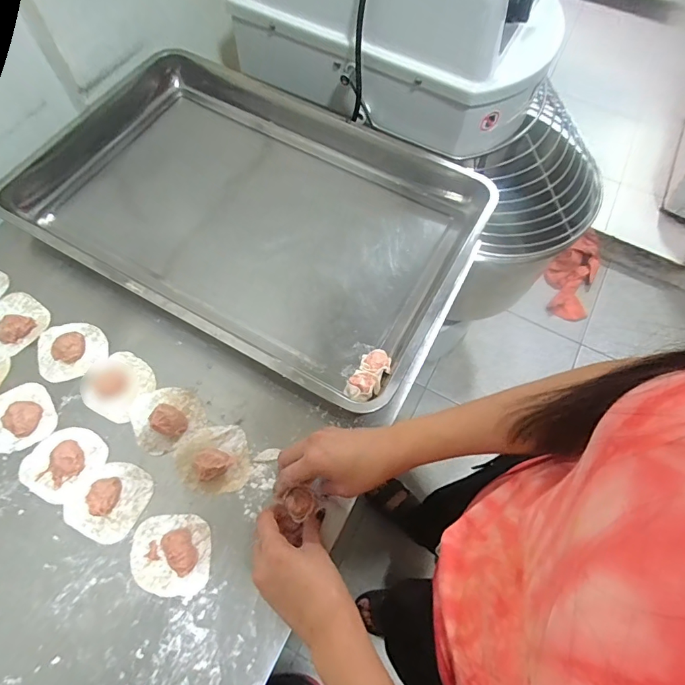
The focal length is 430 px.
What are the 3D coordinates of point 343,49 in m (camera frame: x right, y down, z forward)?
(0.001, -0.459, 0.686)

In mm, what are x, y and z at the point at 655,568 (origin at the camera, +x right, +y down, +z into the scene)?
(102, 74, 141)

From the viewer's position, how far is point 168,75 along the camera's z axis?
2.290 feet

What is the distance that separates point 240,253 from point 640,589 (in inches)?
22.53

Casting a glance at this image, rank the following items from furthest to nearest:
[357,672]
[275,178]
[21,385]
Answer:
[275,178] > [21,385] > [357,672]

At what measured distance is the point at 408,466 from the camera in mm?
390

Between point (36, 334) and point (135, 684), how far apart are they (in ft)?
1.317

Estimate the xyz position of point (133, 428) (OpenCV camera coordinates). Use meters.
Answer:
(-0.237, 0.098, 0.493)

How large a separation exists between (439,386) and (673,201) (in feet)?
3.400

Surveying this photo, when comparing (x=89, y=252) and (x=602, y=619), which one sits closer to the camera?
(x=602, y=619)

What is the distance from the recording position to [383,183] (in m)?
0.659

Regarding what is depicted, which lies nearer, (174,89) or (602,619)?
(602,619)

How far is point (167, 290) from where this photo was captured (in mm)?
567

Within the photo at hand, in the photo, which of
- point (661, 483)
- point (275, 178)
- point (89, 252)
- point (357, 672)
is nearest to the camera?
point (661, 483)

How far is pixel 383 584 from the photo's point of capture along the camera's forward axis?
1.107 m

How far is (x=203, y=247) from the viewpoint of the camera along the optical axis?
24.12 inches

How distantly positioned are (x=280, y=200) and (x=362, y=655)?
0.576m

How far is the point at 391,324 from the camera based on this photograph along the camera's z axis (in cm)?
56.0

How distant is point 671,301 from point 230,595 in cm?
169.8

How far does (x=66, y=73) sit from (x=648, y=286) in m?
1.732

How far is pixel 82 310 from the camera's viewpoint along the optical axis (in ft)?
1.824

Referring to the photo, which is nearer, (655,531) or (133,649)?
(655,531)

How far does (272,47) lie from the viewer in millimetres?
746
